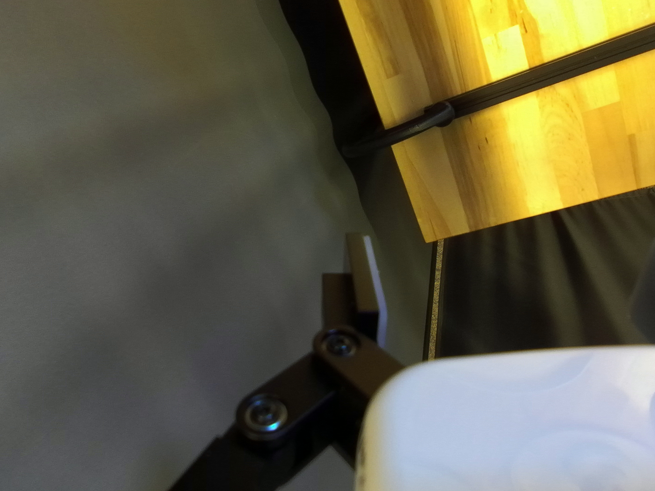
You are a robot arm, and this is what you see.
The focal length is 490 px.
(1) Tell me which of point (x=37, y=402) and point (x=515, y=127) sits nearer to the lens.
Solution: Point (x=37, y=402).
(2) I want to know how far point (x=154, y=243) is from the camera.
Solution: 34.2cm.
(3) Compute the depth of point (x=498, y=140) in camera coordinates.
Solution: 55.1cm.
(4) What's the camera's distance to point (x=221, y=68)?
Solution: 49.1cm.
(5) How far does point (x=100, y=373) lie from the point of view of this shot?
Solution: 27.6cm.
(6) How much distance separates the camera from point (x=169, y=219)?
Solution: 36.3cm.
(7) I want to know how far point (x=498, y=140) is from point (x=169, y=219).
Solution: 37.6cm.
